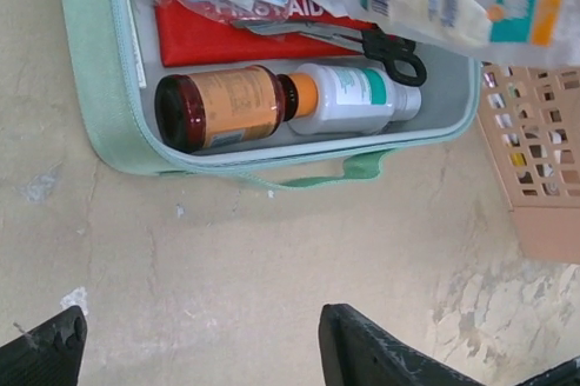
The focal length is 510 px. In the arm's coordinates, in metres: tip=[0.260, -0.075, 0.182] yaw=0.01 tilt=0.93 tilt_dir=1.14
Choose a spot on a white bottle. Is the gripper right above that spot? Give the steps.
White bottle: at (364, 101)
Spot straight below the gripper: (79, 266)
Gap right in the picture ≈ 0.171 m
Gap up in the picture ≈ 0.106 m
Picture right, in the arm's axes = (cos(yaw), sin(yaw)) = (cos(0.01), sin(0.01)) = (1.000, 0.010)
Picture up, in the arm's axes = (-sin(yaw), cos(yaw)) = (-0.010, 1.000)
Move = gap right × picture right + gap up × picture up = 0.171 × (1.000, 0.010) + 0.106 × (-0.010, 1.000) = (0.170, 0.108) m
Goal = tip + move = (0.260, -0.075) + (0.170, 0.108) = (0.430, 0.033) m
Length of the move = √(0.170² + 0.108²) = 0.201 m
Lined up (within 0.02 m)? 0.201 ≥ 0.02, so no
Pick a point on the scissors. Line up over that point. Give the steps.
Scissors: at (385, 48)
Spot straight below the gripper: (79, 266)
Gap right in the picture ≈ 0.201 m
Gap up in the picture ≈ 0.149 m
Picture right, in the arm's axes = (cos(yaw), sin(yaw)) = (cos(0.01), sin(0.01)) = (1.000, 0.010)
Picture up, in the arm's axes = (-sin(yaw), cos(yaw)) = (-0.010, 1.000)
Move = gap right × picture right + gap up × picture up = 0.201 × (1.000, 0.010) + 0.149 × (-0.010, 1.000) = (0.200, 0.151) m
Goal = tip + move = (0.260, -0.075) + (0.200, 0.151) = (0.460, 0.076) m
Length of the move = √(0.200² + 0.151²) = 0.251 m
Lined up before moving (within 0.02 m)? 0.251 ≥ 0.02, so no
